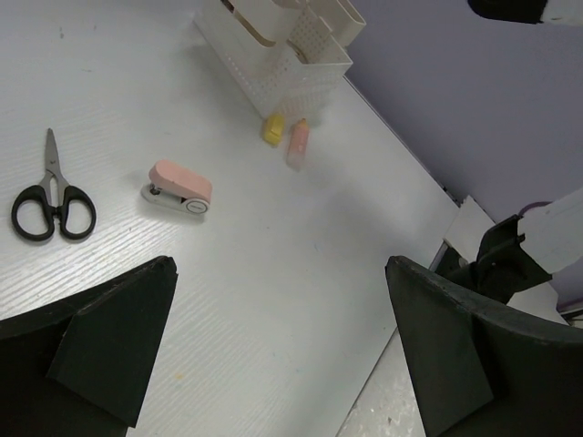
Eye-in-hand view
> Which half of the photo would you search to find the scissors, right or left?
left
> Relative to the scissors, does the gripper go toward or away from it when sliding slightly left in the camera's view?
toward
